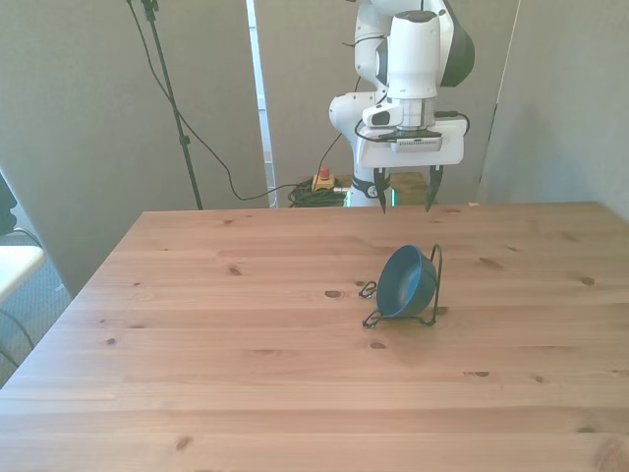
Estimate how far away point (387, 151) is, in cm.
71.1
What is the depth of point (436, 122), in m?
0.70
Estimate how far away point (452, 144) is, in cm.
70.0
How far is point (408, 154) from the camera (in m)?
0.71
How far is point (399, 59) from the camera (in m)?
0.62
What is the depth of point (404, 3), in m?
0.80
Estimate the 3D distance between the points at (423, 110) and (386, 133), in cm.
7.1
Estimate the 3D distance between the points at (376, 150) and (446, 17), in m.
0.29
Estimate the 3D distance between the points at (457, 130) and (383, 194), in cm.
17.4
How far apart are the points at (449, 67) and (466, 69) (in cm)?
3.3
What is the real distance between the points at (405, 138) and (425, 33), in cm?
17.0
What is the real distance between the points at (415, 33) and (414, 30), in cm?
0.5
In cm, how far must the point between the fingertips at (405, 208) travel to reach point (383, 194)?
6.1
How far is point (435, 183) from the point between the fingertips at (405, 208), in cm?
7.8
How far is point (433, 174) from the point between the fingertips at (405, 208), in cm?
8.9
